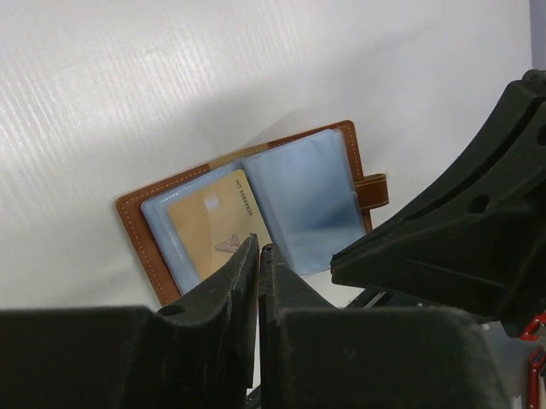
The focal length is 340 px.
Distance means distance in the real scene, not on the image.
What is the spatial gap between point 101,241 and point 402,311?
17.4 cm

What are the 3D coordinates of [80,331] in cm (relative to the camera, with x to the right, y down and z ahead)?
(-1.9, 1.2, 3.2)

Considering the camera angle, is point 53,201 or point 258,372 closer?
point 53,201

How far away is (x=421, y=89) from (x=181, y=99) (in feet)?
0.82

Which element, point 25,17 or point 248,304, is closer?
point 248,304

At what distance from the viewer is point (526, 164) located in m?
0.12

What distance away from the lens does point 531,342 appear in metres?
0.62

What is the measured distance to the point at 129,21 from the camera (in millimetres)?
171

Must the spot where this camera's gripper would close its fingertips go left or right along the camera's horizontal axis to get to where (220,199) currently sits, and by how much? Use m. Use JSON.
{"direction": "left", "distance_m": 0.026}

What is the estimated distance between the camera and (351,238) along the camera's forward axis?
0.23 meters

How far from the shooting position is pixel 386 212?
317 millimetres

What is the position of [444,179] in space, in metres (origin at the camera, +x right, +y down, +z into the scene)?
(0.078, -0.014, 0.153)

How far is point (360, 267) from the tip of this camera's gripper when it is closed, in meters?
0.06

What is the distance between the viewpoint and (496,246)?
0.15 metres

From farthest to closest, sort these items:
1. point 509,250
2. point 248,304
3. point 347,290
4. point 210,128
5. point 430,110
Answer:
point 430,110 > point 347,290 > point 210,128 > point 509,250 > point 248,304

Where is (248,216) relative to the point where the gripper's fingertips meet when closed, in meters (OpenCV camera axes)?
(-0.010, -0.014, 0.063)

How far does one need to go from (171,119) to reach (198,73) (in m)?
0.03

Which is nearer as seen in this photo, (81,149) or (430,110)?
(81,149)

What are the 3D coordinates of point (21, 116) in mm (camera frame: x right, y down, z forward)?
(-114, -42, 149)

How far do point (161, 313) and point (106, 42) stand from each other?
0.505 feet

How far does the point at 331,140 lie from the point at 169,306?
0.16 metres

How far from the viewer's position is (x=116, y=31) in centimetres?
16.8

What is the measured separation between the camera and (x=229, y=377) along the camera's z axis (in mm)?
68

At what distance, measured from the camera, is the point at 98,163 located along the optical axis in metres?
0.17

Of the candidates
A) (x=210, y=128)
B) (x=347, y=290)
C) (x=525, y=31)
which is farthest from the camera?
(x=525, y=31)

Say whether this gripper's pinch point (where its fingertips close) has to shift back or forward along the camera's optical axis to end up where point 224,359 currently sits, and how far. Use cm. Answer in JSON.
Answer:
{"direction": "back", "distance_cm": 9.0}

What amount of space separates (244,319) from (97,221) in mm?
116
